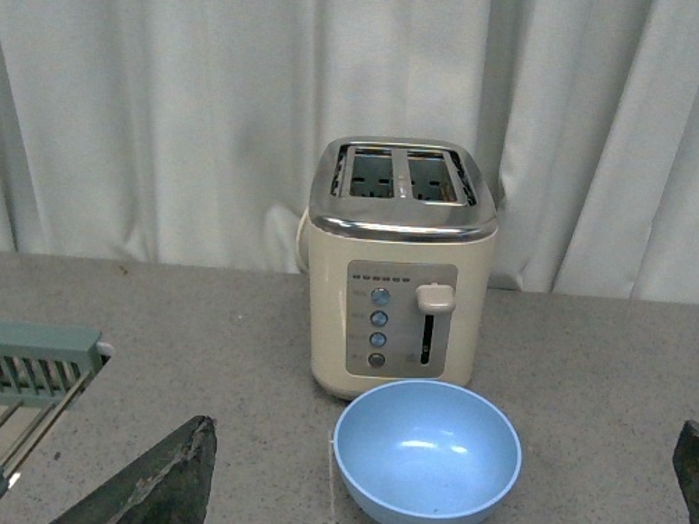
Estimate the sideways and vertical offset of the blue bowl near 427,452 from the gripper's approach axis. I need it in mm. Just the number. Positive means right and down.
(22, 245)
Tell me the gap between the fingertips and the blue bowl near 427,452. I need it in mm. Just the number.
364
